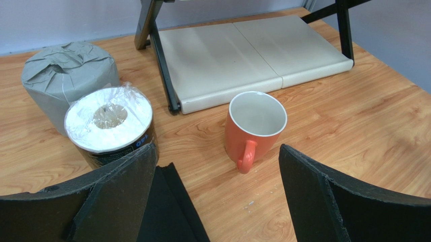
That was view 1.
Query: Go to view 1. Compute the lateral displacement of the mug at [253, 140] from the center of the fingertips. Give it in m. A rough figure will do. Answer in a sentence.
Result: To be in line with the mug at [253, 140], the fingertips should slide 0.05 m to the right.
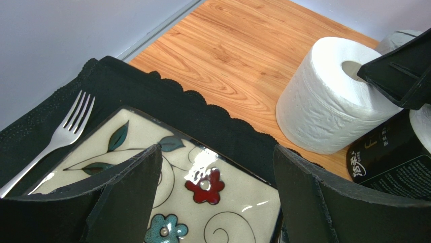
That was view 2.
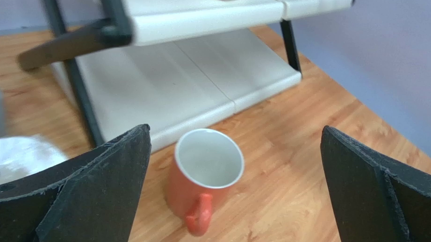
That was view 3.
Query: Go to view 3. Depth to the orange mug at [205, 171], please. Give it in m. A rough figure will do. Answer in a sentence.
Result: The camera depth at the orange mug at [205, 171] is 0.40 m.
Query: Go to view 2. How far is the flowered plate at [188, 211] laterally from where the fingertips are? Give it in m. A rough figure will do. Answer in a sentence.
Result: Relative to the jaws, the side-to-side position of the flowered plate at [188, 211] is 0.03 m to the left.
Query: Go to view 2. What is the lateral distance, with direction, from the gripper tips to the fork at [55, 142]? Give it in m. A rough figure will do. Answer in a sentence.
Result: The sideways correction needed to align the end effector with the fork at [55, 142] is 0.17 m to the left.
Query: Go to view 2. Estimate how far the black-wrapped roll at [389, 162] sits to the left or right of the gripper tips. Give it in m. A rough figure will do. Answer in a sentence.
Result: The arm's lateral step to align the jaws with the black-wrapped roll at [389, 162] is 0.18 m to the right.
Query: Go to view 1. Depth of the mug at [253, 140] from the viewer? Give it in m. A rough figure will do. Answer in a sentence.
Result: In camera coordinates, the mug at [253, 140] has a depth of 0.28 m.
